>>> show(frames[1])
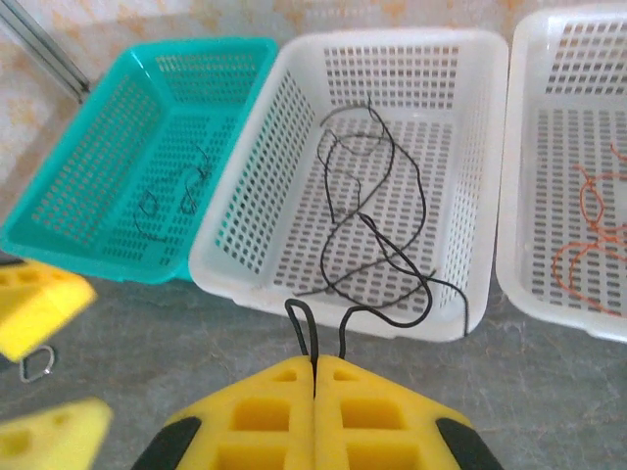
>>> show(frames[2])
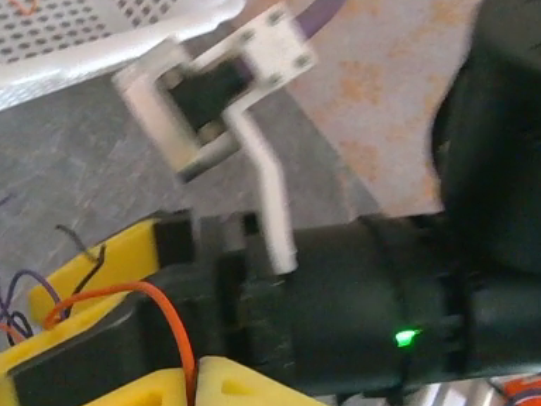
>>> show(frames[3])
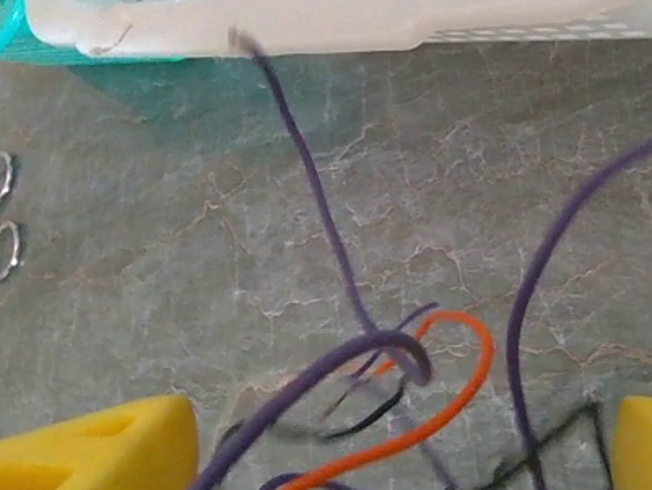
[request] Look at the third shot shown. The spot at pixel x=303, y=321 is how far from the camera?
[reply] 272 mm
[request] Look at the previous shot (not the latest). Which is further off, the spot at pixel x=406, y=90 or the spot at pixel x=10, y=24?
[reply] the spot at pixel x=406, y=90
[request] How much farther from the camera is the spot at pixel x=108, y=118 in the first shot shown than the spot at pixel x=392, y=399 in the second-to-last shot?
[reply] 362 mm
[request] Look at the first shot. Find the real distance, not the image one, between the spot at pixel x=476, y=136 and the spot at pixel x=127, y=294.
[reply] 457 mm
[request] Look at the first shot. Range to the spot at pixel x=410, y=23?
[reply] 518 mm
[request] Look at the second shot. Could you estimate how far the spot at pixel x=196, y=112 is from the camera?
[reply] 157 mm
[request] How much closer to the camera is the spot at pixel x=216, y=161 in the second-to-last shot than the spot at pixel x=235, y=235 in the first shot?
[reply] 241 mm
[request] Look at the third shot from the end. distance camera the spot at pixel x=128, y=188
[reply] 571 mm
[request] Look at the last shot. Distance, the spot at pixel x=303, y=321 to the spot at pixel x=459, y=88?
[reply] 115 mm
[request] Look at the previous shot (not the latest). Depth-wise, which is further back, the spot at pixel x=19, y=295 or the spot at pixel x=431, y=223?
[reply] the spot at pixel x=19, y=295
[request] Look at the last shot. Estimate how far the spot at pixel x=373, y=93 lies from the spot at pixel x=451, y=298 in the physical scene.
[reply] 94 mm
